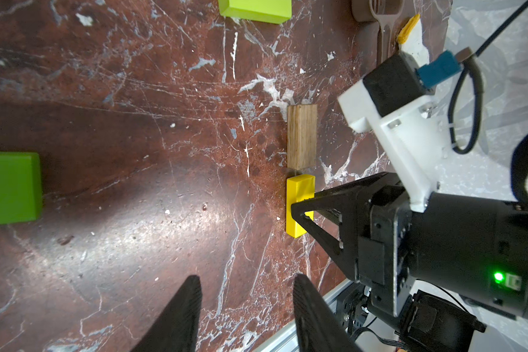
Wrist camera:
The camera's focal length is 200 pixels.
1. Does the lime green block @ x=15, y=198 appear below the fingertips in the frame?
no
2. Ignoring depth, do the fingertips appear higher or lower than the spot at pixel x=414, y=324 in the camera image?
higher
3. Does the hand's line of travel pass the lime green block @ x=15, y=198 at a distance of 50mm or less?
no
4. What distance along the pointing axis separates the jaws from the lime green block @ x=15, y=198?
about 0.015m
